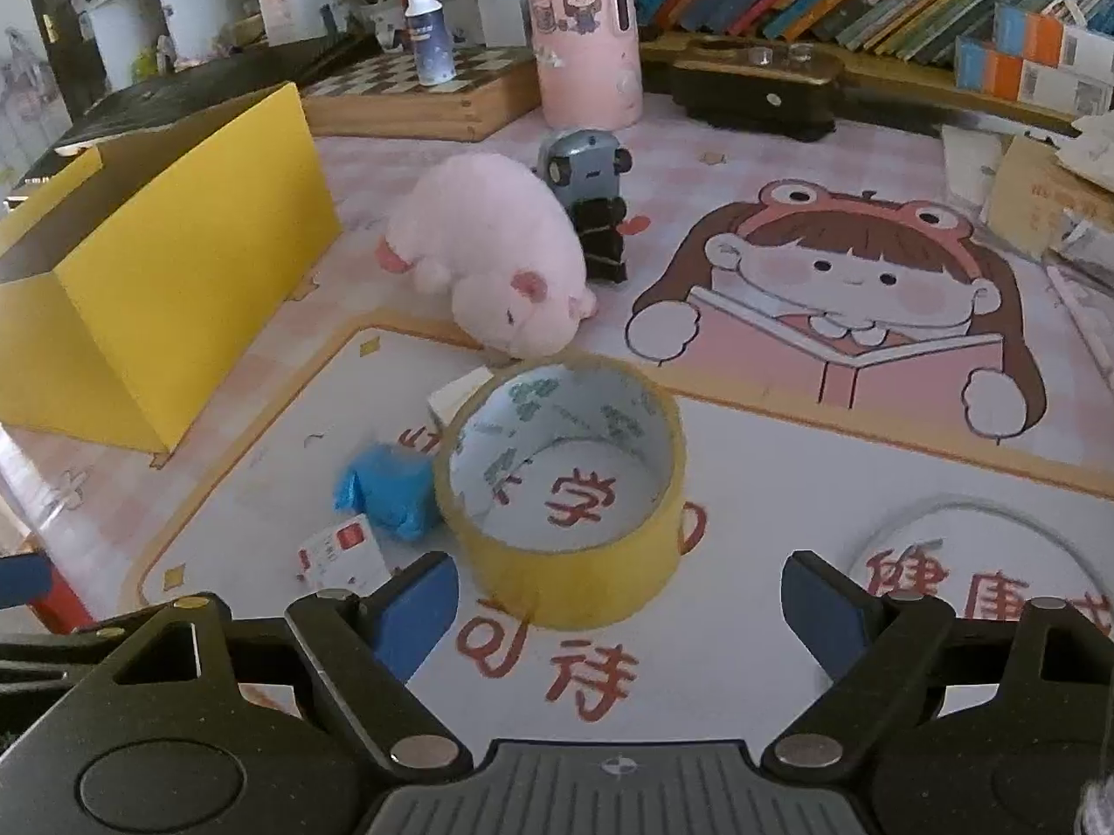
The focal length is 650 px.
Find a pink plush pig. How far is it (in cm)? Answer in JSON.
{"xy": [496, 259], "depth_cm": 26.8}
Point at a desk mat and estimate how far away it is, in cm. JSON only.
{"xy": [815, 491], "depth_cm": 23.6}
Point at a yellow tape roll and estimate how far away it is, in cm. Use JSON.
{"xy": [563, 491], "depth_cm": 24.8}
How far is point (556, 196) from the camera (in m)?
0.315
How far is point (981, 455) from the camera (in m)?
0.238
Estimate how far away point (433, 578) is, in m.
0.114
